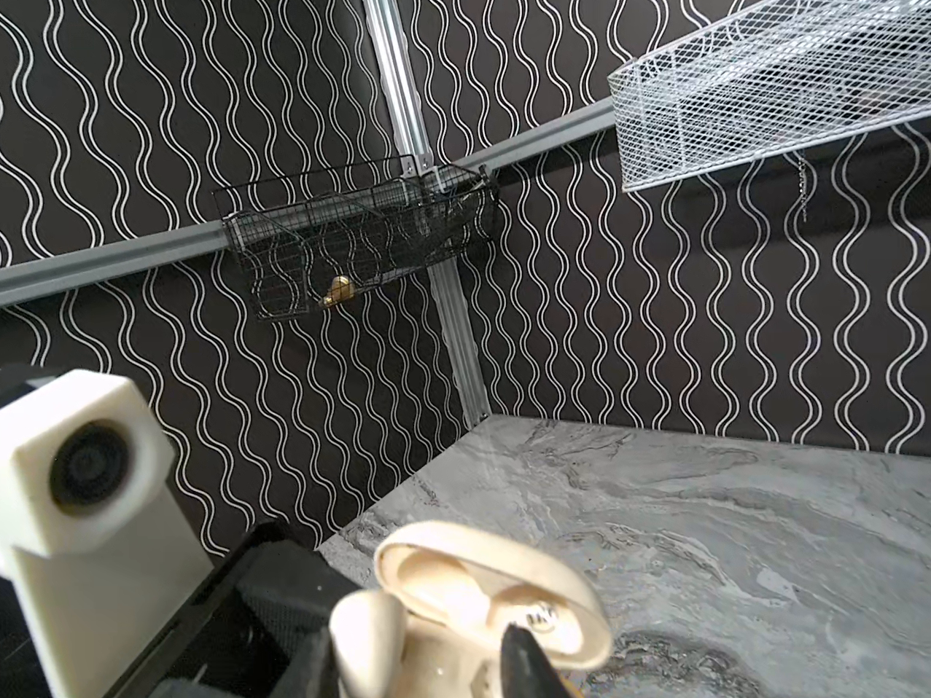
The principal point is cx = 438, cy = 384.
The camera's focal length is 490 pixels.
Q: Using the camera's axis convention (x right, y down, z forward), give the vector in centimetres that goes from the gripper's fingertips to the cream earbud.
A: (-0.9, -0.9, -0.1)
